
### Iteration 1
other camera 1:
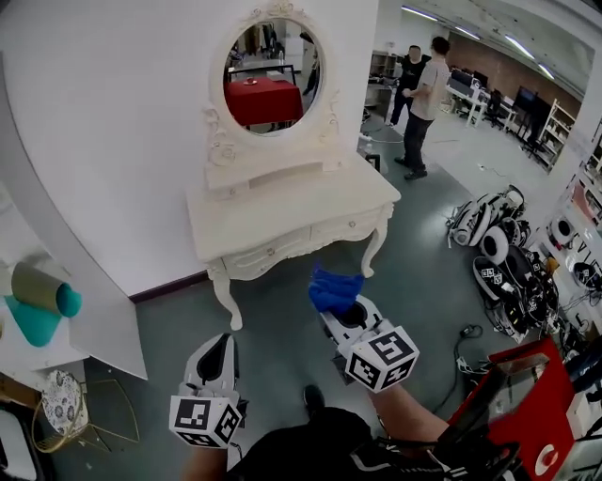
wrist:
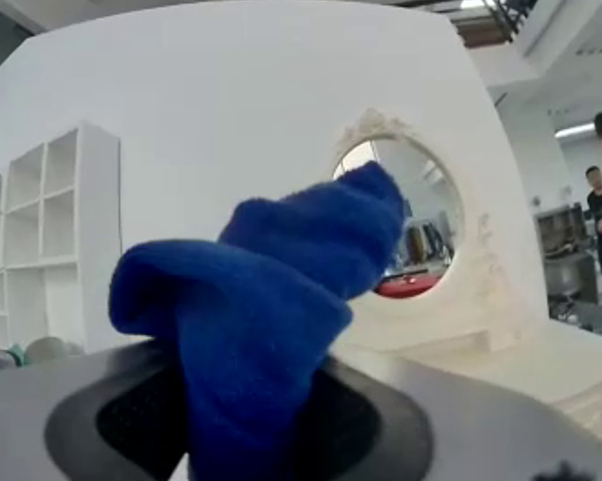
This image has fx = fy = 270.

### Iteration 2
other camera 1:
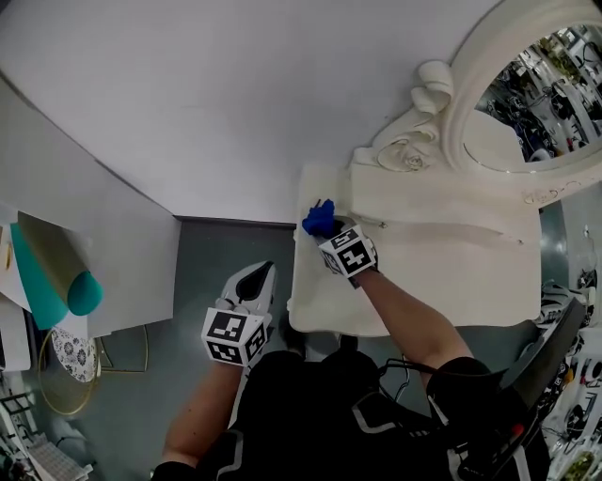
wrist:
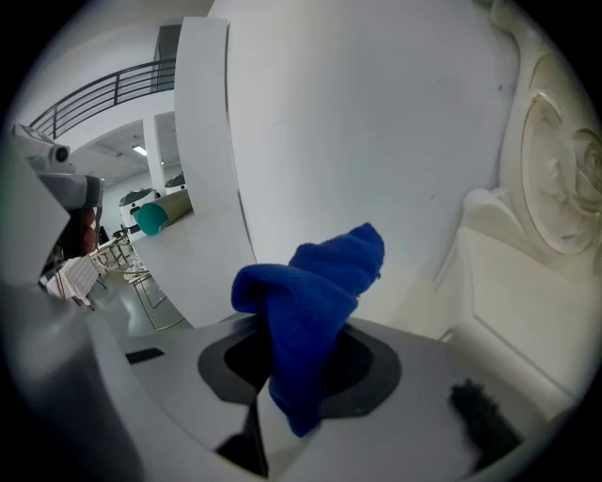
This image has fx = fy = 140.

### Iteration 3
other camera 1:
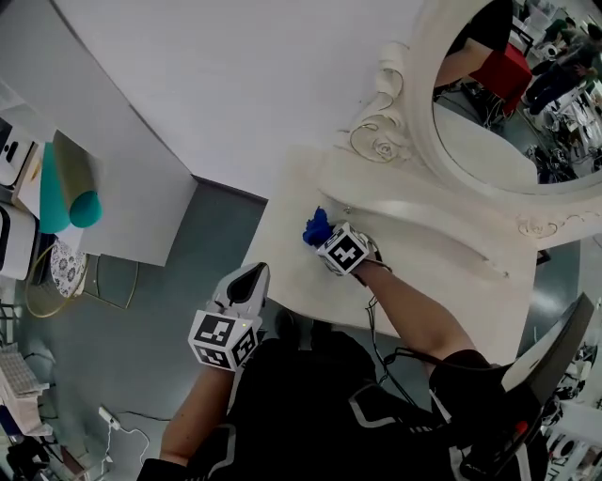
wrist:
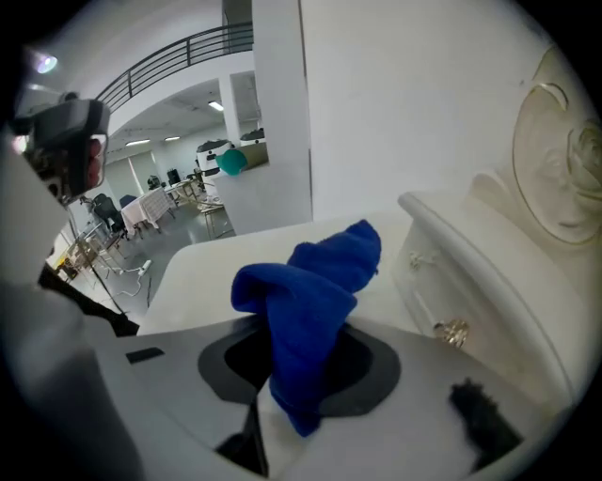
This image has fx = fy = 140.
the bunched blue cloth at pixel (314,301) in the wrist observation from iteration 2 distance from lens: 6.1 cm
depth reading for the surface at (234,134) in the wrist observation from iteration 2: 53.0 cm
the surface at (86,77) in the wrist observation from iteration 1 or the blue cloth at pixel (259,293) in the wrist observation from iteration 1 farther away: the surface at (86,77) in the wrist observation from iteration 1
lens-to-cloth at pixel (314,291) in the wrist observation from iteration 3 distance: 6.5 cm
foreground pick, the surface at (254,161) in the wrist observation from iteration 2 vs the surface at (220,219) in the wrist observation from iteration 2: the surface at (254,161) in the wrist observation from iteration 2
